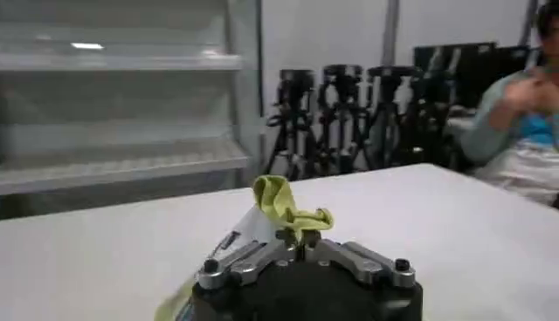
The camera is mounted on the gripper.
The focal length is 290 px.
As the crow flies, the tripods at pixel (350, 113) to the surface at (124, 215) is forty-six inches.
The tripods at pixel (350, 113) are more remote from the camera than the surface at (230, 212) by thirty-five inches.
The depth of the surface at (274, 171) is sixty-one inches.
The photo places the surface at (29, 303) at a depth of thirteen inches.
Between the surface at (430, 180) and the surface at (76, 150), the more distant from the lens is the surface at (76, 150).
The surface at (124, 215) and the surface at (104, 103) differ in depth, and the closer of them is the surface at (124, 215).
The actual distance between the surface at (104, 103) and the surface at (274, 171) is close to thirty-three inches.
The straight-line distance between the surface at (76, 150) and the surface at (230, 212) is forty inches.
